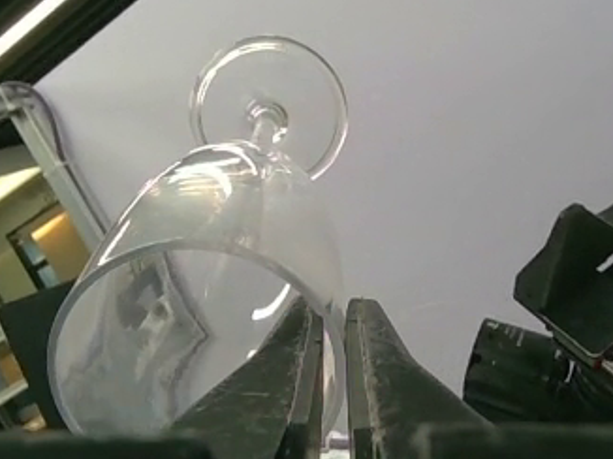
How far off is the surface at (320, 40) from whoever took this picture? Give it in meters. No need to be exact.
About 0.82m.
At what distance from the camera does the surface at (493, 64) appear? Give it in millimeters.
About 750mm.
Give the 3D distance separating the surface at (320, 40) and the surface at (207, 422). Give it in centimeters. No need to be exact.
About 77cm.
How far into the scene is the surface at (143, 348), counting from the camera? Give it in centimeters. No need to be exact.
About 15cm.
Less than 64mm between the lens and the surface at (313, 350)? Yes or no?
No.
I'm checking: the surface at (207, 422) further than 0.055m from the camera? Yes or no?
Yes.
